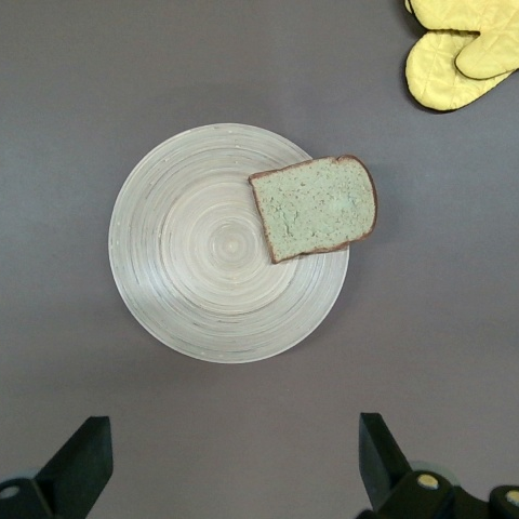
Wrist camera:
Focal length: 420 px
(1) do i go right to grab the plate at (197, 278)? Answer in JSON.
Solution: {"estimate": false}
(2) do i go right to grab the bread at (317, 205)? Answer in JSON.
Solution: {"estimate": true}
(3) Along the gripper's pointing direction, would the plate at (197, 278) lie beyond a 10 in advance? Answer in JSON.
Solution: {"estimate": true}
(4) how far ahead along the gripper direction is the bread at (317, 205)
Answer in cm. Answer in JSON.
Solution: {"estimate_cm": 34.4}
